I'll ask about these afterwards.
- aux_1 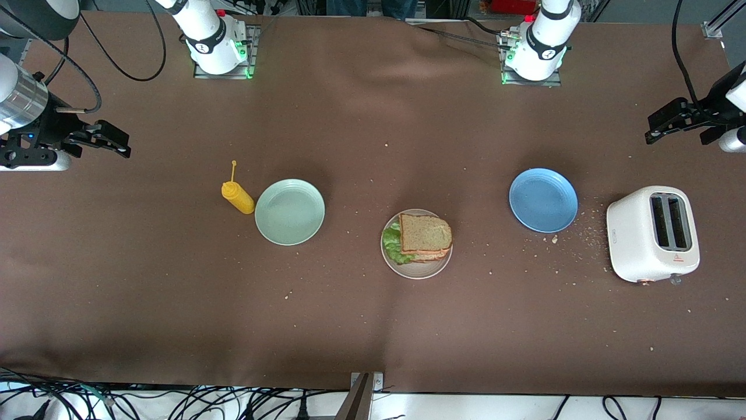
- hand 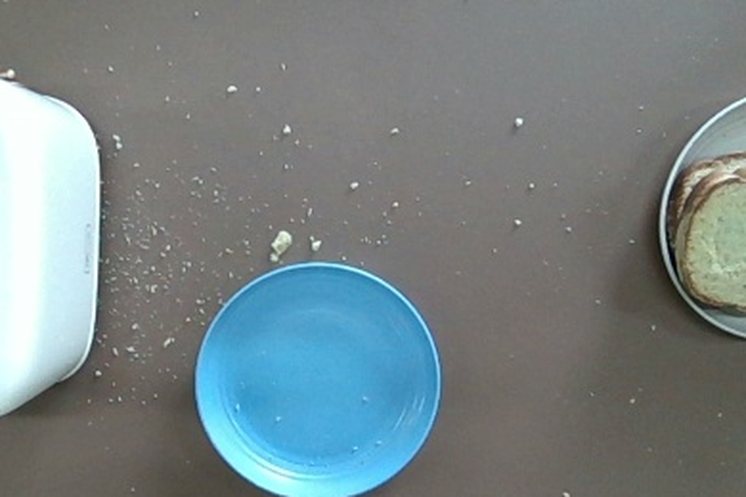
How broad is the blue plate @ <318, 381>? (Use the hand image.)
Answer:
7.8 inches
